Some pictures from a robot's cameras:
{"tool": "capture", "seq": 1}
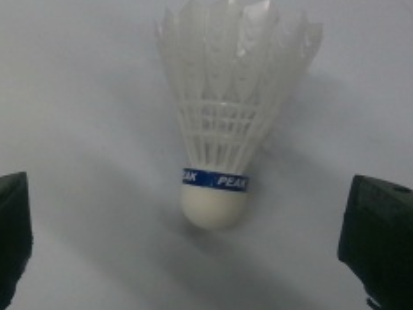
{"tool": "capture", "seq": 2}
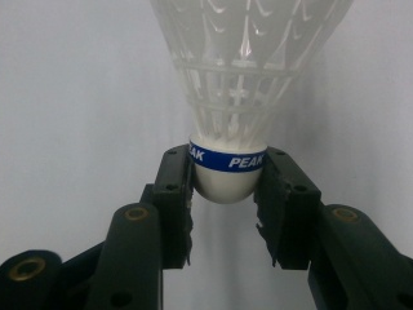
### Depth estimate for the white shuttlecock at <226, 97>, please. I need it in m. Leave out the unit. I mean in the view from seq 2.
0.062

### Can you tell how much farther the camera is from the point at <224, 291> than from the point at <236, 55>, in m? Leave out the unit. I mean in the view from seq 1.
0.026

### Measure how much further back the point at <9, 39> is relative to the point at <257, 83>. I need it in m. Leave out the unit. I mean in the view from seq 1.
0.046

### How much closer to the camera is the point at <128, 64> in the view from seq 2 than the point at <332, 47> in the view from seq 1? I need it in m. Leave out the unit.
0.039

